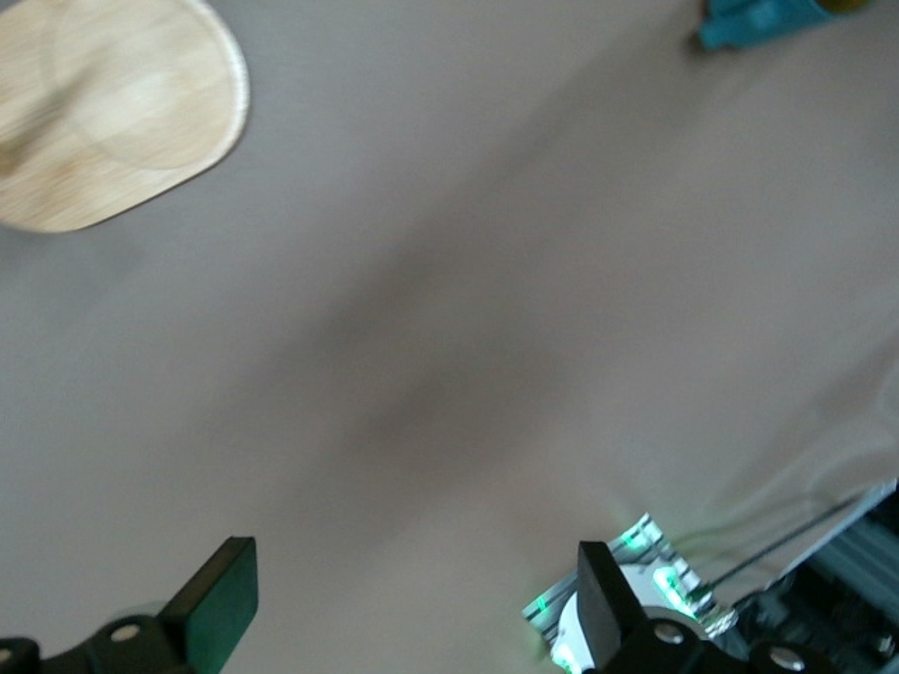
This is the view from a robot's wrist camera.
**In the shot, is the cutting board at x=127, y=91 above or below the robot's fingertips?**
above

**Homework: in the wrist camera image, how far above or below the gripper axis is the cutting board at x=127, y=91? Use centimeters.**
up: 22.0 cm

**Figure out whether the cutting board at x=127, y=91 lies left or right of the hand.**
left

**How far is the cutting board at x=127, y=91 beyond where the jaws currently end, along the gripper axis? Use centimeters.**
23.7 cm

